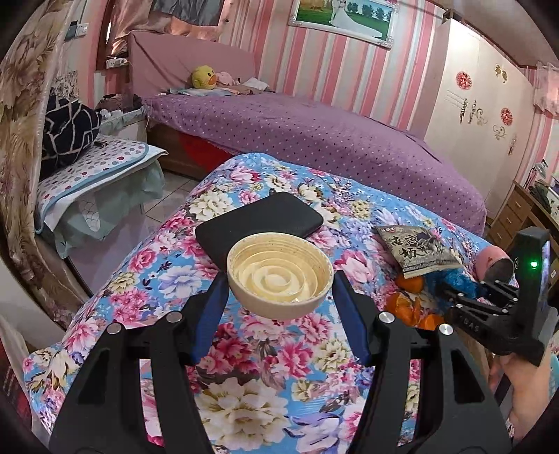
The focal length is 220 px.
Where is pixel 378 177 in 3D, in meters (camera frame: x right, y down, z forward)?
(0.433, -0.197, 0.860)

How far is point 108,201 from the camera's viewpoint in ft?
1.357

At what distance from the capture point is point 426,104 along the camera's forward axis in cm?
176.8

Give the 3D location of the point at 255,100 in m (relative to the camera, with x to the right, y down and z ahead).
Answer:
(-0.167, -0.880, 1.373)

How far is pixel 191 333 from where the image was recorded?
6.5 cm

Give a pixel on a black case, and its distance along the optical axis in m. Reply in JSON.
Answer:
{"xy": [258, 220], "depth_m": 0.255}

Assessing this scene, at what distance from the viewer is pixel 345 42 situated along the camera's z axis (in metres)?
1.888

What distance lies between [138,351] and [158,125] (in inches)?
52.22

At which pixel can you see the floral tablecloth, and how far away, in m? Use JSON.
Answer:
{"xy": [146, 279], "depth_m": 0.174}

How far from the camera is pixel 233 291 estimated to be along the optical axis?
105mm

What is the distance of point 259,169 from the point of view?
1.234 ft

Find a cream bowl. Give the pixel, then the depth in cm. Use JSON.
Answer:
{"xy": [279, 279], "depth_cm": 11.8}

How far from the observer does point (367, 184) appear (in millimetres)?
907

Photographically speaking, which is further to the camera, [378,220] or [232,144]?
[232,144]

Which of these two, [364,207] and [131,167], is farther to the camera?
[131,167]

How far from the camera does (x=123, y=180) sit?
1.458ft

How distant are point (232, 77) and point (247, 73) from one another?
405 mm

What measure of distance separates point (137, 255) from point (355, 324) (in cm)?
22.3

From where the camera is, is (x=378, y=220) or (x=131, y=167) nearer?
(x=378, y=220)

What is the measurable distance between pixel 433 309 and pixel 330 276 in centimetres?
20.4
